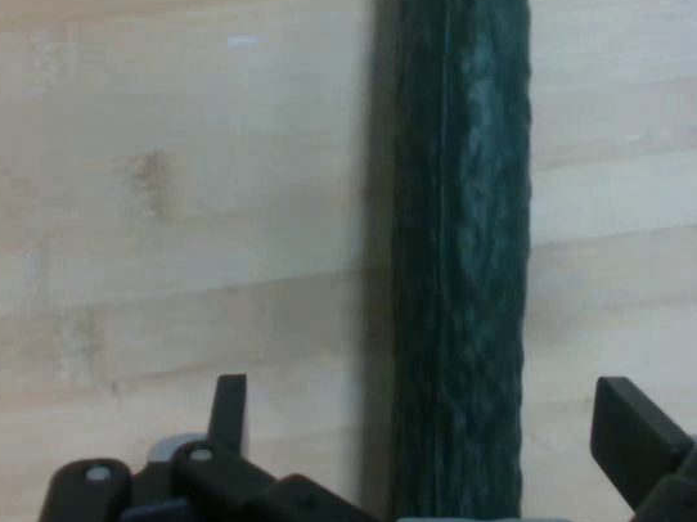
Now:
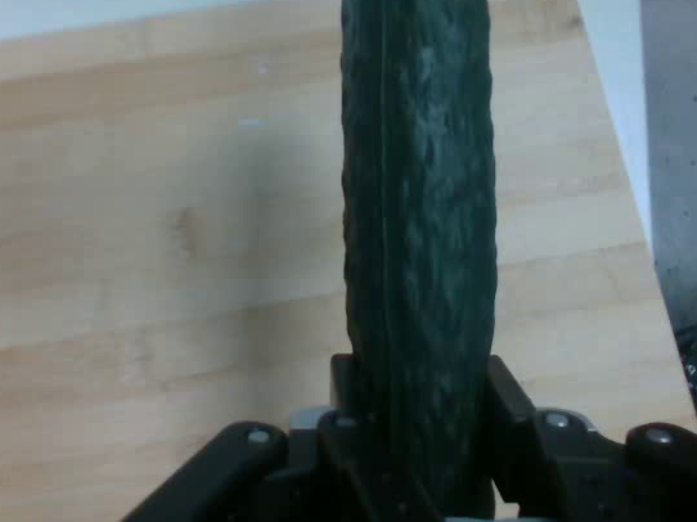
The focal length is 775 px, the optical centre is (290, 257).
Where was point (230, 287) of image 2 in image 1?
[207, 259]
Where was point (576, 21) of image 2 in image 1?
out of view
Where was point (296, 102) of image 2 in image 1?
[302, 17]
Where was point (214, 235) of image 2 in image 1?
[187, 190]
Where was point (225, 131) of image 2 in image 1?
[207, 53]
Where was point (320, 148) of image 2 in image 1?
[332, 79]
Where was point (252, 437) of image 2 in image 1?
on the gripper
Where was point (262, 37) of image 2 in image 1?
out of view
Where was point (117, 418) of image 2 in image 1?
[51, 427]
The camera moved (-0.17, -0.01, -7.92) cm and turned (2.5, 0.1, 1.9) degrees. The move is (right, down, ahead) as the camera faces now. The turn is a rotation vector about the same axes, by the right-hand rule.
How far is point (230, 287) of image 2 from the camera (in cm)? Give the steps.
Match in image 1: (207, 259)
Lens distortion: small
Without the rotation = (207, 259) rotated by (-2.5, -0.1, -1.9) degrees = (206, 296)
Parallax in x = 206 - 230 = -24 px
Pixels from centre = 206 - 290 = -84 px
Depth = (focal length × move right - pixels from centre × move ahead) / parallax = (775 × (-0.17) - (-84) × (-7.92)) / (-24) = (-131.75 - 665.28) / (-24) = -797.03 / (-24) = 33.2 cm
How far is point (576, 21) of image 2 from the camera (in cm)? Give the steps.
Match in image 1: out of view, so can't triangulate
Depth ≈ 34.8 cm
